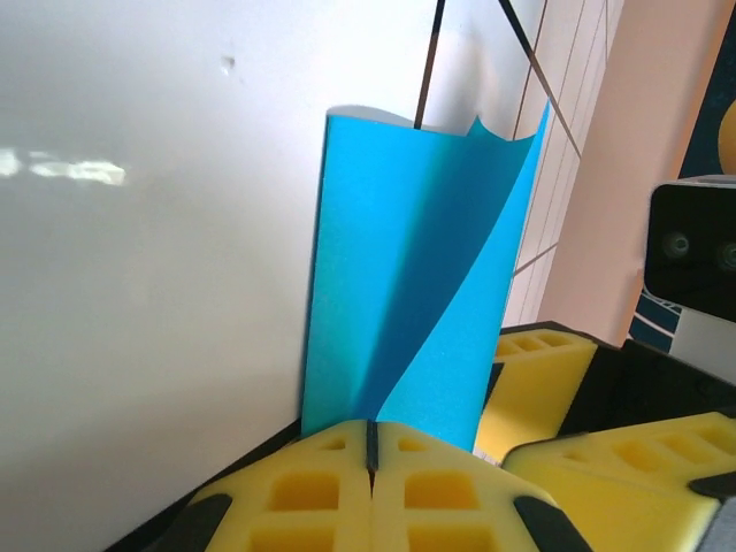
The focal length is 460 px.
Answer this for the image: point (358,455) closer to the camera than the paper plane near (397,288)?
yes

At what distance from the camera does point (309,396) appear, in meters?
about 0.083 m

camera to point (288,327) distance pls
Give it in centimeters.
about 7.4 cm

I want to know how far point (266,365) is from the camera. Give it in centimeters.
about 7.1 cm

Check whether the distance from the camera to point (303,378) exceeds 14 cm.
no

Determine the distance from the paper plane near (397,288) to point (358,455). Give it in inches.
about 1.5 in

